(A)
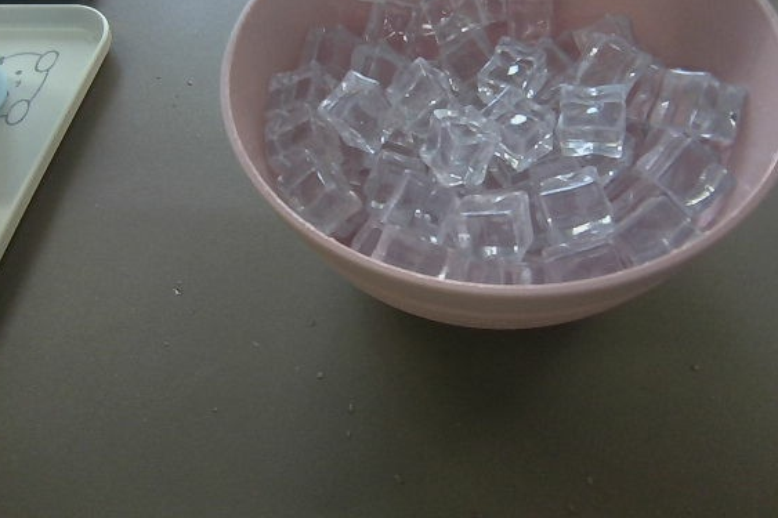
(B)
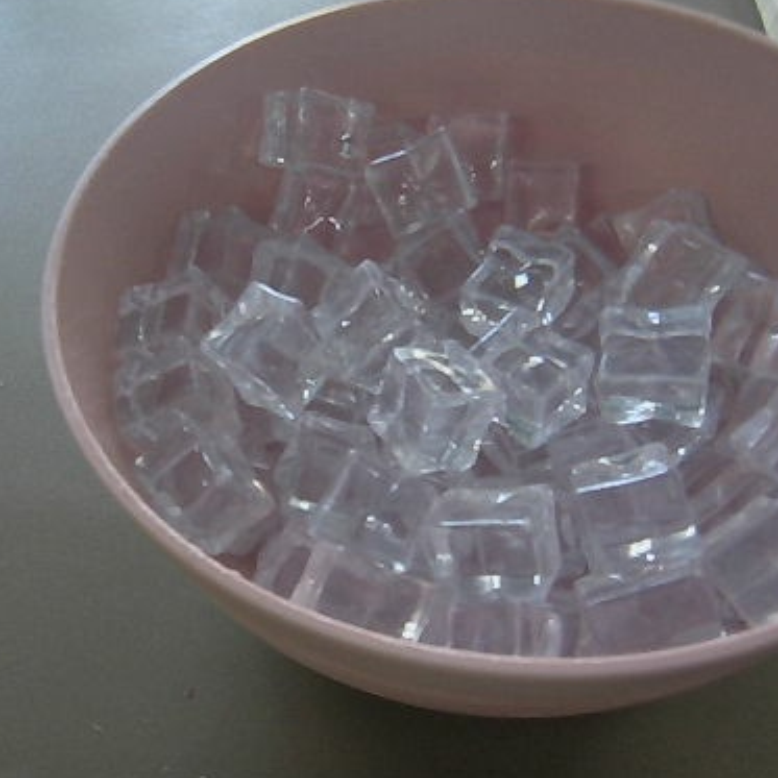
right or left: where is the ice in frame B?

Left.

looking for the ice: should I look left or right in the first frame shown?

Right.

